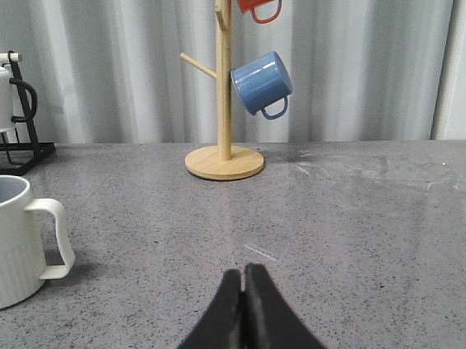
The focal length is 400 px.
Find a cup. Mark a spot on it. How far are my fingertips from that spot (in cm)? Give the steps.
Where the fingertips would meet: pixel (251, 299), depth ≈ 11.7 cm
Cup: pixel (5, 248), depth ≈ 33.1 cm
Ahead = object depth − fingertip depth = 33.1 − 11.7 = 21.4 cm
Right of the fingertips ≈ -19.4 cm
Down from the fingertips ≈ 1.7 cm
Total distance = √(ahead² + right² + down²) = √(21.4² + (-19.4)² + 1.7²) = 28.9 cm
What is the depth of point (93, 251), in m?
0.43
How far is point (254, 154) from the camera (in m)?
0.67
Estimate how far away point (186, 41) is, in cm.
71.4
